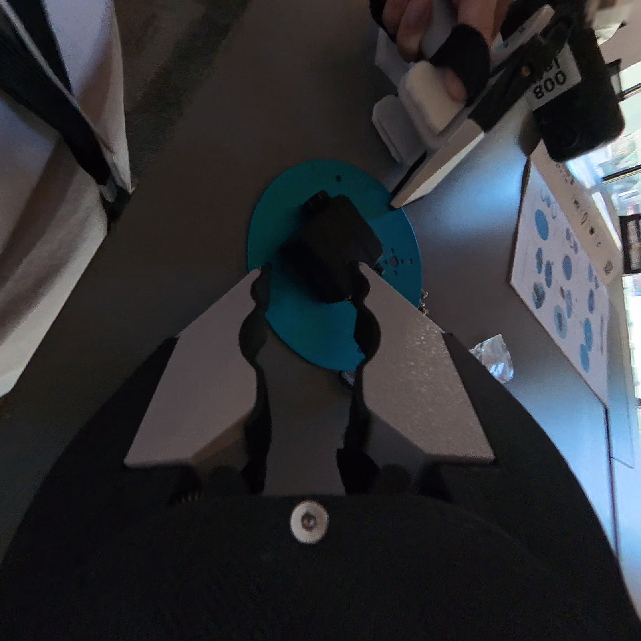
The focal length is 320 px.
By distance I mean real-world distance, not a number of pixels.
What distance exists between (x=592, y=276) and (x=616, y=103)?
35.6cm

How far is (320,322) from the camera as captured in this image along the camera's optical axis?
174mm

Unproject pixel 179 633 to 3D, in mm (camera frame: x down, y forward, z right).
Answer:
(39, 43, -18)

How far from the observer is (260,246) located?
0.156 metres

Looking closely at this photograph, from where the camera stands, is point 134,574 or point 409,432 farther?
point 409,432

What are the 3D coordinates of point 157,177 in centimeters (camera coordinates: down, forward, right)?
(-6.2, 13.1, -7.0)

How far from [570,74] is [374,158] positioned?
0.145m

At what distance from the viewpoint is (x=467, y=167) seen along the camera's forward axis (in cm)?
30.1

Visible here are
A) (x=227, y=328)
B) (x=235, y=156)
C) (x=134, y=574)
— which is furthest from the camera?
(x=235, y=156)

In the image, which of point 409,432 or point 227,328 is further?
point 227,328

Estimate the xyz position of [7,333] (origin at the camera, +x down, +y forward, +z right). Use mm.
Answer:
(4, 120, -119)

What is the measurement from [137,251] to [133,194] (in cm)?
2.4

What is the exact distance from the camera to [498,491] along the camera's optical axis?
0.199ft

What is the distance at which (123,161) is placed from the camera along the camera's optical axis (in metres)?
0.173

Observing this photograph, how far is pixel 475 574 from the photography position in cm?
4.8

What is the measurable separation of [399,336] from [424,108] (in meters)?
0.159

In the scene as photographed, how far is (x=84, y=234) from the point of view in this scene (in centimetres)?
13.5

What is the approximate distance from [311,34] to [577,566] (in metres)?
0.266

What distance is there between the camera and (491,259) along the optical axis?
30.7cm

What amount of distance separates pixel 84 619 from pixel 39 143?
129 mm

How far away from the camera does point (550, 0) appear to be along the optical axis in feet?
0.641

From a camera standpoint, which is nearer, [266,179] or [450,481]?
[450,481]

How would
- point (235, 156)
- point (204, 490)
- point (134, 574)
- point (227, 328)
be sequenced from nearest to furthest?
1. point (134, 574)
2. point (204, 490)
3. point (227, 328)
4. point (235, 156)
